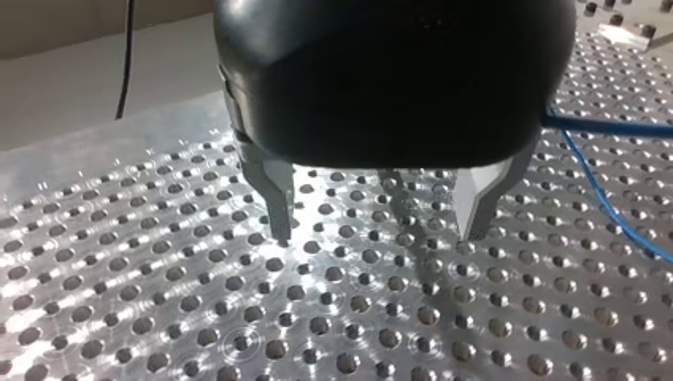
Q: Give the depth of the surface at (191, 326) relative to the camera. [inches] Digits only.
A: 7.8
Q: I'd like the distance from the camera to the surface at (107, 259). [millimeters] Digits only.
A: 227
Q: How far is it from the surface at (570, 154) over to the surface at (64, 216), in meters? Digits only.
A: 0.282
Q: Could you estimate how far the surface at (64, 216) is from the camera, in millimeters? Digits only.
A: 250
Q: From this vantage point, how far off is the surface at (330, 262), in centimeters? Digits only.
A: 22.4
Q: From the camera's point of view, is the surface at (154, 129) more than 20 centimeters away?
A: Yes
